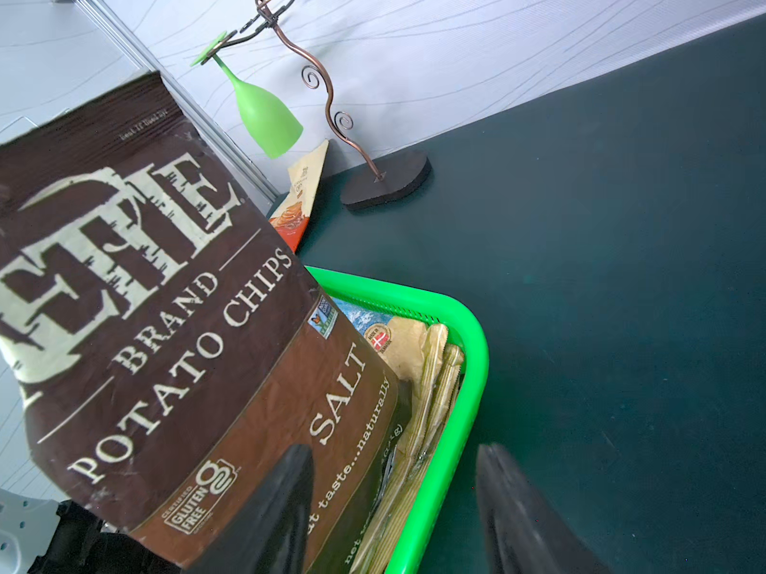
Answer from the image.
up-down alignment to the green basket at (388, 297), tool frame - down by 8cm
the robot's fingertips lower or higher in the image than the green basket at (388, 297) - lower
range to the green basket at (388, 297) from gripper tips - 26cm
